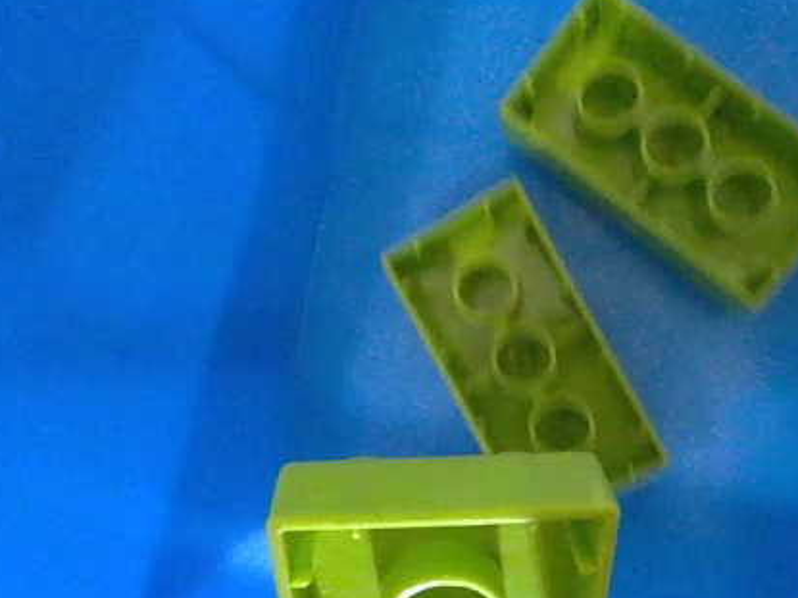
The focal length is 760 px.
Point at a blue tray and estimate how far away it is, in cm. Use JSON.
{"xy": [143, 150], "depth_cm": 10.9}
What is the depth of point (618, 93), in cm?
15.3
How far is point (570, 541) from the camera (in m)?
0.07
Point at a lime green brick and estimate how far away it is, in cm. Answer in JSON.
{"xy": [489, 293], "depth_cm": 15.7}
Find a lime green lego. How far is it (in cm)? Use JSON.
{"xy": [714, 177], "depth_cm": 14.6}
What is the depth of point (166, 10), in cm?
10.8
